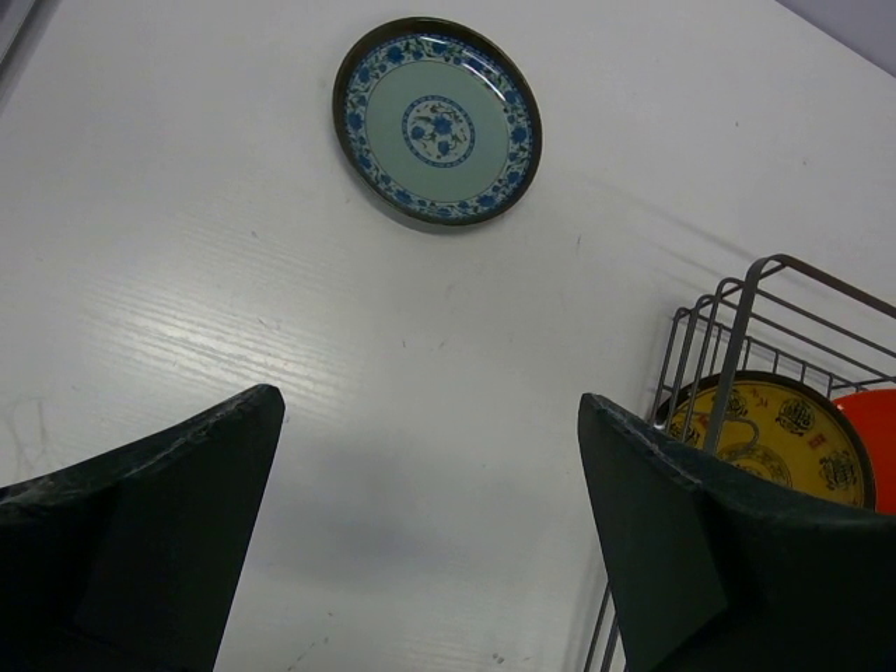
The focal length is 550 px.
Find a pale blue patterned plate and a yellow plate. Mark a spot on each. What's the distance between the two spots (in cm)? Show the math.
Pale blue patterned plate: pixel (437, 119), depth ≈ 38.7 cm
Yellow plate: pixel (807, 448), depth ≈ 33.6 cm
Difference in the image plane ≈ 31.9 cm
Depth difference = 38.7 − 33.6 = 5.1 cm
Distance = √(difference in the image plane² + depth difference²) = √(31.9² + 5.1²) = 32.3 cm
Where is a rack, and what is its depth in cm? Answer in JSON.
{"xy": [776, 321], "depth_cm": 46.7}
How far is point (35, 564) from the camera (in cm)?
6.3
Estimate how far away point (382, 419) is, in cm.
35.5
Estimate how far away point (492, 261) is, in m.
0.39
